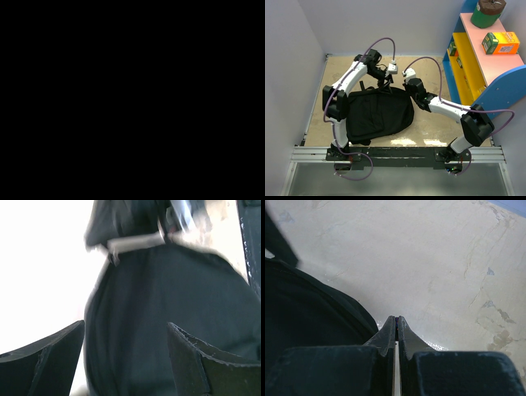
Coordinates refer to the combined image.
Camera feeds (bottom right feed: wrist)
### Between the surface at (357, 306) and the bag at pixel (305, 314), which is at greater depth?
The surface at (357, 306)

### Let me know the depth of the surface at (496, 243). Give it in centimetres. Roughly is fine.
About 35 centimetres

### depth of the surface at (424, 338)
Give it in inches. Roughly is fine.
About 11 inches

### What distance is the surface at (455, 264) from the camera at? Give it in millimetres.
About 324 millimetres

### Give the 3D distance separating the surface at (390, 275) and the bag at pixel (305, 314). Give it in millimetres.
About 154 millimetres

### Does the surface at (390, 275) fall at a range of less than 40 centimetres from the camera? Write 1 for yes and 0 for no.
1

